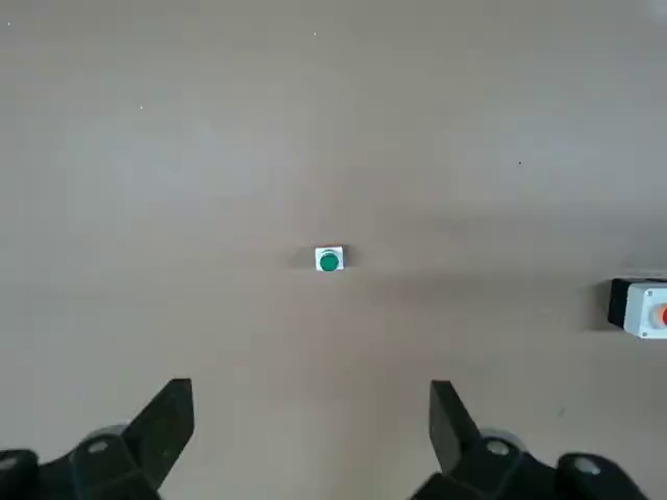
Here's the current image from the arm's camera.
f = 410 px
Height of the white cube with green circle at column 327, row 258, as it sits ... 62 mm
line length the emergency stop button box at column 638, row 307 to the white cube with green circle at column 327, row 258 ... 434 mm
